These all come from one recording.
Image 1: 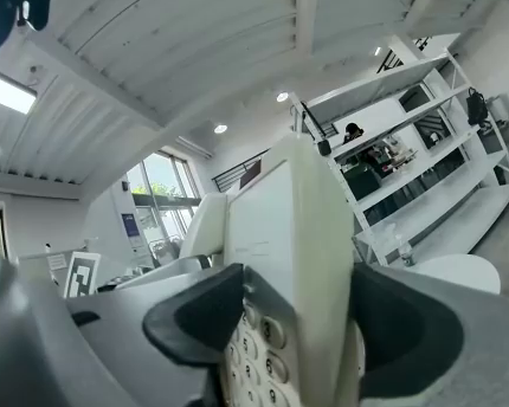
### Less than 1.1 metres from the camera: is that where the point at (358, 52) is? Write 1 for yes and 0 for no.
0

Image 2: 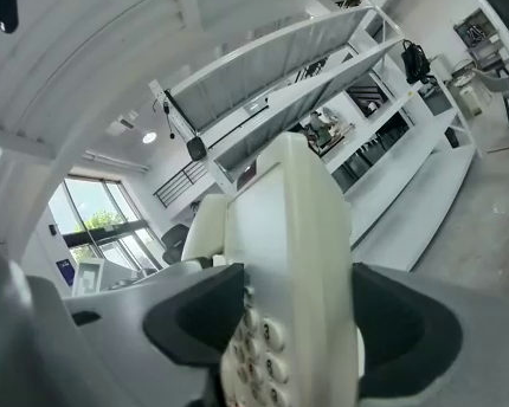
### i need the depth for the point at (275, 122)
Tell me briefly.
Somewhere near 1.15 metres.

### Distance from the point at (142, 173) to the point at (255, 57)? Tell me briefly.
Best guess: 8.24 metres.

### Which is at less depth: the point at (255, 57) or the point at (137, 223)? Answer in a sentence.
The closer one is the point at (255, 57).

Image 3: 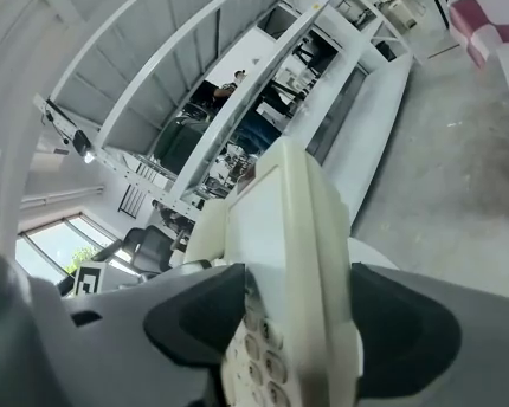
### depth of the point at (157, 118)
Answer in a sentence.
The point at (157, 118) sits about 1.11 metres away.

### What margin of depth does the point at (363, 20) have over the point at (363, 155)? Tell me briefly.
Close to 1.37 metres.

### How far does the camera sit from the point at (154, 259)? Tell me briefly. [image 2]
About 5.62 metres from the camera.

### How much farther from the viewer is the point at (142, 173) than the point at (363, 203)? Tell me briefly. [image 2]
6.49 metres, approximately.

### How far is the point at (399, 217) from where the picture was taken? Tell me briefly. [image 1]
1.36 metres from the camera.

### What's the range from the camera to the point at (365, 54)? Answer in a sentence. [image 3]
It's about 1.25 metres away.

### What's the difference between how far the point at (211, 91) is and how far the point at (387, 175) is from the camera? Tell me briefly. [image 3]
Estimated 0.64 metres.

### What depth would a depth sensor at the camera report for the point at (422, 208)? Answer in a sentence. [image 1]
It's 1.18 metres away.

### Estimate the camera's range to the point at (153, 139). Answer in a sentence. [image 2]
It's 6.53 metres away.

